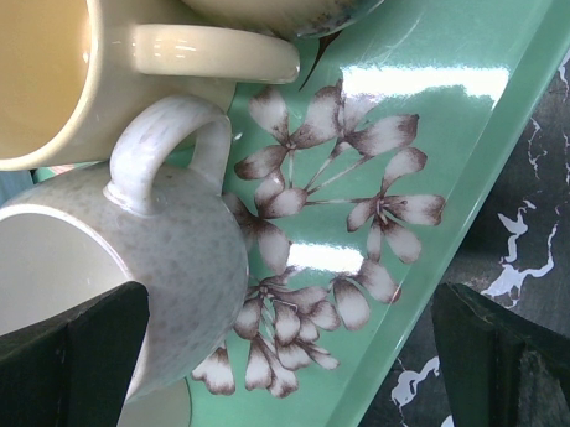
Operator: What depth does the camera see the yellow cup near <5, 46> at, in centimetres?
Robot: 19.5 centimetres.
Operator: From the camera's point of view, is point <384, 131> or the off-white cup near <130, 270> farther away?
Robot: Point <384, 131>.
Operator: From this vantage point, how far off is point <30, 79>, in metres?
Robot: 0.206 metres.
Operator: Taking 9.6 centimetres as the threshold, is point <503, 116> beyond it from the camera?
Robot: Yes.
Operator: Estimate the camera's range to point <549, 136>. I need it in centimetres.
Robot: 19.4 centimetres.
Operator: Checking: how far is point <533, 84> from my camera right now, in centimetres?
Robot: 17.9 centimetres.
